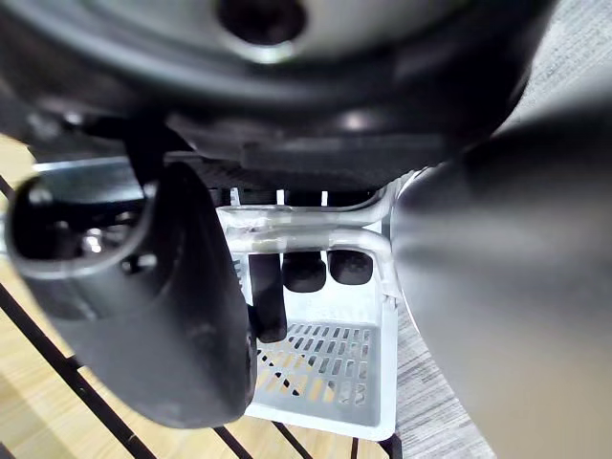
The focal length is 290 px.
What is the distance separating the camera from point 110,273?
0.054m

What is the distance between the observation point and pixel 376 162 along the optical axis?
0.199 ft

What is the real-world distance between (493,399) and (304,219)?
0.234ft

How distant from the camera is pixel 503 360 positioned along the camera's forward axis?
68mm

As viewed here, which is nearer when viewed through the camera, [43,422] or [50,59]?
[50,59]

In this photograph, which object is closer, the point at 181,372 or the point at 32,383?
the point at 181,372

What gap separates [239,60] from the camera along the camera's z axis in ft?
0.143

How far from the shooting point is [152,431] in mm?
334

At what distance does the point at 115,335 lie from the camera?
0.063 m

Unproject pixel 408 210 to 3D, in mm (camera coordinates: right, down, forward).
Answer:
(32, -8, 96)

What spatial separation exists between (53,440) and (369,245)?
0.355 metres

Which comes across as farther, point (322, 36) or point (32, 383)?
point (32, 383)

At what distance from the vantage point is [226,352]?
8.3 cm

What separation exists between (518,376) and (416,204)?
0.052m

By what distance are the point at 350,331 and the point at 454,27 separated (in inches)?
14.08

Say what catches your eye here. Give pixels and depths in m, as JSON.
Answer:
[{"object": "handle bar", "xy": [316, 240], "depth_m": 0.099}]

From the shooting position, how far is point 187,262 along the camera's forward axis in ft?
0.212

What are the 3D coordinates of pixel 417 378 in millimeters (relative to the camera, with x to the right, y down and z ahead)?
(266, 361, 729)
